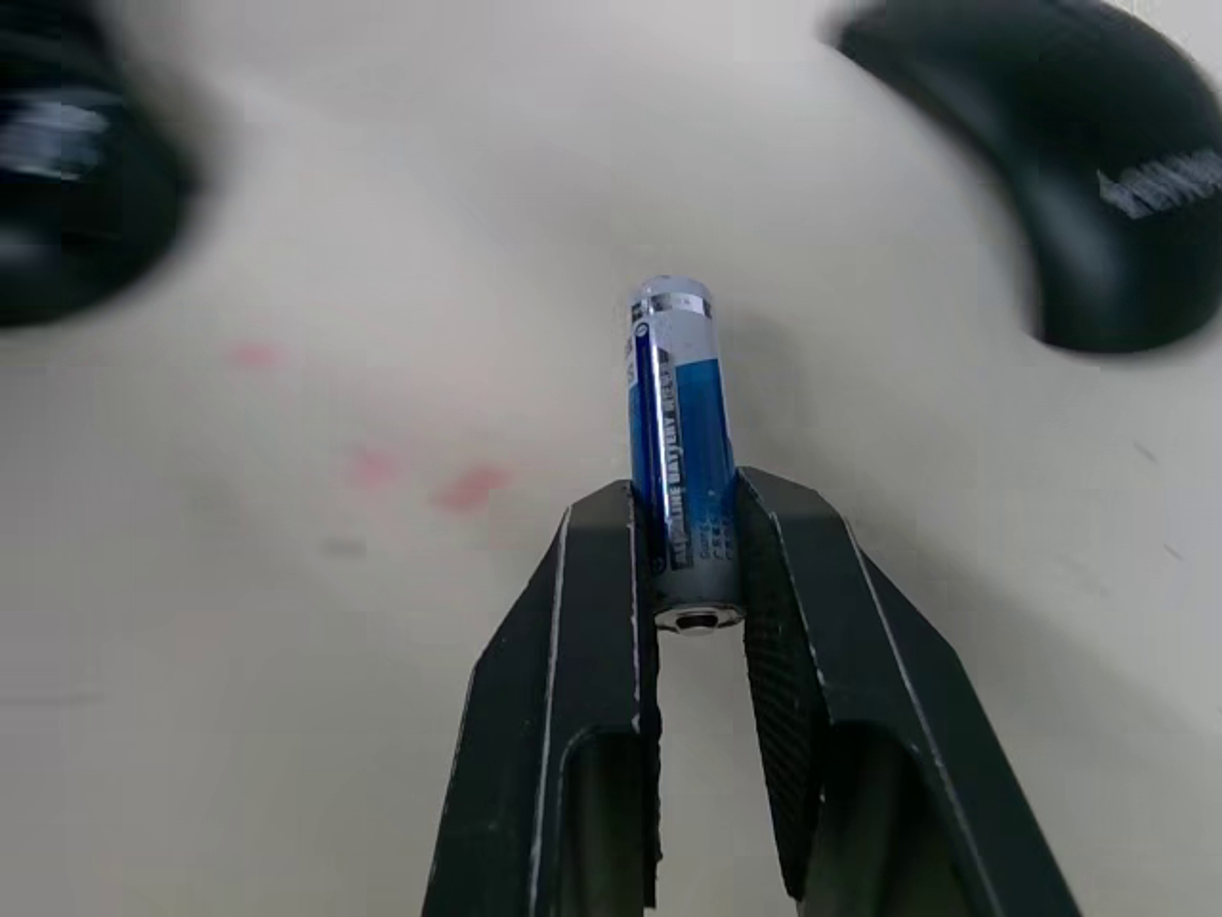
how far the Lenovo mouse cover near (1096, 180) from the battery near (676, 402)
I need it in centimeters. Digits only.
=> 11.1
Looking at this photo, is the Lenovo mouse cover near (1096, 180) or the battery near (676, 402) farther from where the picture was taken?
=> Lenovo mouse cover
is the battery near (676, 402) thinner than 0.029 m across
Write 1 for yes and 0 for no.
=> 1
